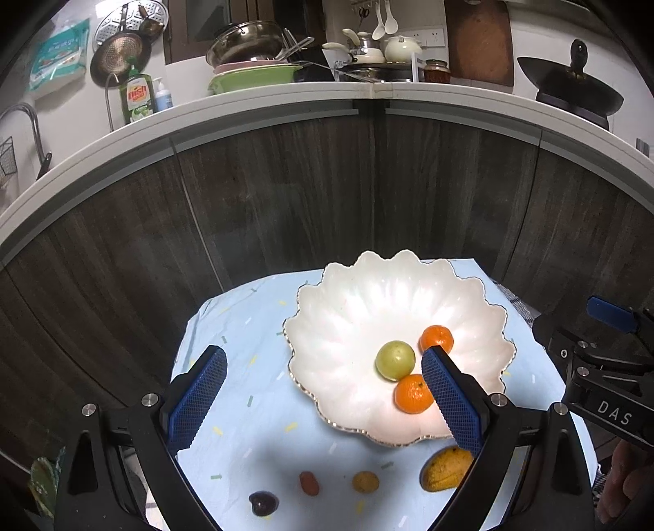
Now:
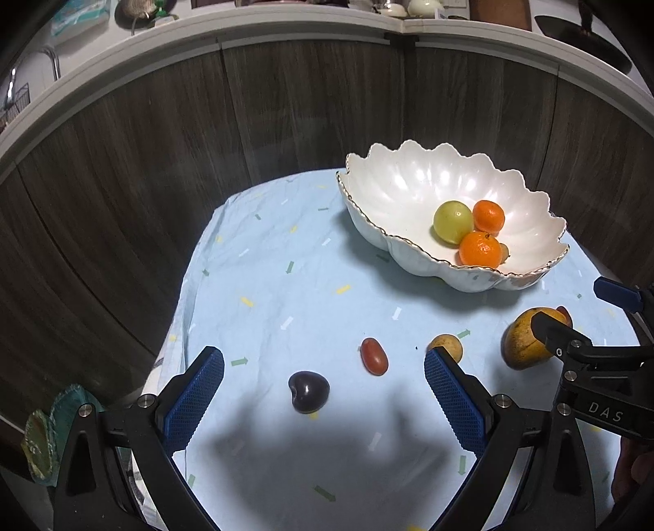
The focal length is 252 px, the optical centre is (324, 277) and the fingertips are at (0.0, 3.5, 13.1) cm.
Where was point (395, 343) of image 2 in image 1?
[329, 472]
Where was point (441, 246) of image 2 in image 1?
[383, 382]
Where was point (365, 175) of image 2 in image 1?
[317, 302]
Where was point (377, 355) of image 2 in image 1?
[311, 484]
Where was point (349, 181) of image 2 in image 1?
[298, 325]
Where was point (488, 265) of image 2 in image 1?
[418, 410]
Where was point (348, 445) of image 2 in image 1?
out of view
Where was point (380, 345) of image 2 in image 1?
[314, 476]
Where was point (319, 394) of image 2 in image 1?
[272, 505]
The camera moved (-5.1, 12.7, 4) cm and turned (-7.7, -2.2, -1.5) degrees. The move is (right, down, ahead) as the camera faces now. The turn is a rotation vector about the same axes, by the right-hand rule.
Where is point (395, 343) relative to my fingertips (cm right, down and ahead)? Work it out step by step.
In image 1: (329, 472)
Lens distortion: too large to triangulate
Estimated depth ≈ 19.6 cm
Right of the camera ≈ 5.9 cm
Down from the camera ≈ 5.4 cm
Offset = (right, down, depth) - fingertips = (5.9, 5.4, 19.6) - (0.0, 3.5, 13.1) = (5.9, 1.9, 6.5) cm
Is that point where the fingertips would close? no
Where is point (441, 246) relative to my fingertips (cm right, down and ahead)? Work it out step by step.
In image 1: (383, 382)
Lens distortion: too large to triangulate
Estimated depth ≈ 26.0 cm
Right of the camera ≈ 13.2 cm
Down from the camera ≈ -3.4 cm
Offset = (right, down, depth) - fingertips = (13.2, -3.4, 26.0) - (0.0, 3.5, 13.1) = (13.2, -6.9, 12.9) cm
Is that point where the fingertips would close? no
